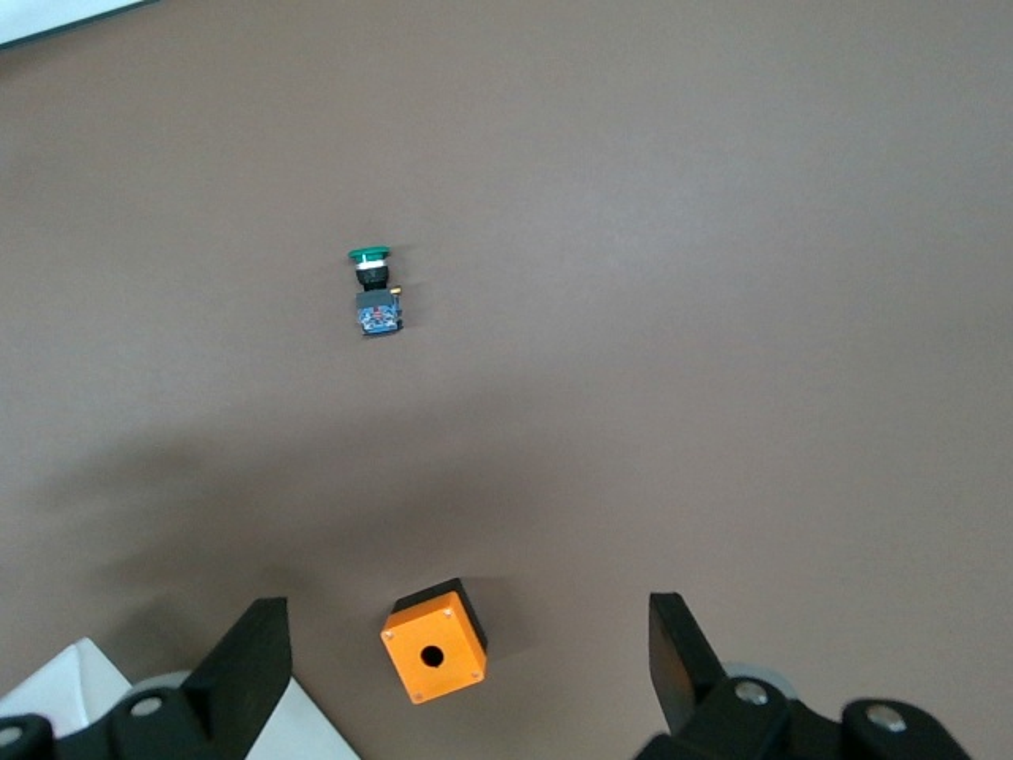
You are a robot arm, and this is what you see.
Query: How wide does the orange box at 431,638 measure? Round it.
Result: Roughly 0.09 meters.
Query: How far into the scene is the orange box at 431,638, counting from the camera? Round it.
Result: Roughly 0.56 meters.
